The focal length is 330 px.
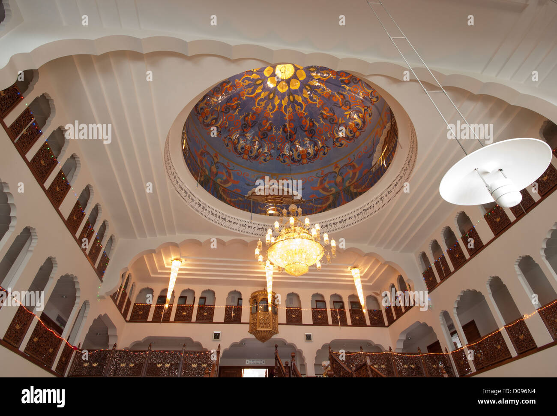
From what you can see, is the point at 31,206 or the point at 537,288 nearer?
the point at 31,206

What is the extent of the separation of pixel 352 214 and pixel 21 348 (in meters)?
7.20

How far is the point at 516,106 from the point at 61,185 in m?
7.79

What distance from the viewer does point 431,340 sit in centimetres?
1022

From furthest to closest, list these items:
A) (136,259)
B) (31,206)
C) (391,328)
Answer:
(391,328) > (136,259) > (31,206)

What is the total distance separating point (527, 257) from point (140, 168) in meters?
7.83

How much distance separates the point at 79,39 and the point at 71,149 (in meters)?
2.32

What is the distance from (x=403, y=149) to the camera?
281 inches

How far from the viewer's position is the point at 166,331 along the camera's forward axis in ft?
32.2

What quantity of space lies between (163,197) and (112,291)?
2.69m

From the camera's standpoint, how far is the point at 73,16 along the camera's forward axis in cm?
420

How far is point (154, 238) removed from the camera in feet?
27.9

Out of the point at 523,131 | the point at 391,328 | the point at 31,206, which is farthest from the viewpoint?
the point at 391,328

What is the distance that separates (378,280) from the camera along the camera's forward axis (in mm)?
10961

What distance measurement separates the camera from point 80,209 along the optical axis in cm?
647

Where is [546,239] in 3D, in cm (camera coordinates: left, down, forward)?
(-441, 52, 543)

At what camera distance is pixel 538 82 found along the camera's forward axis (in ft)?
15.8

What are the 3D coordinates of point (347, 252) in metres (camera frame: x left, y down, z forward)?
(-2.11, 1.37, 10.09)

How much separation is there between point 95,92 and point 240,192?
489 cm

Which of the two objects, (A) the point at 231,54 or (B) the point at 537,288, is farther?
(B) the point at 537,288

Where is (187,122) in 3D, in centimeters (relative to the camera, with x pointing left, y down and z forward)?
(224, -212, 813)

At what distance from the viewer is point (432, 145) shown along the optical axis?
6301 mm

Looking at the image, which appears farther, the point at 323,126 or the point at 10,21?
the point at 323,126
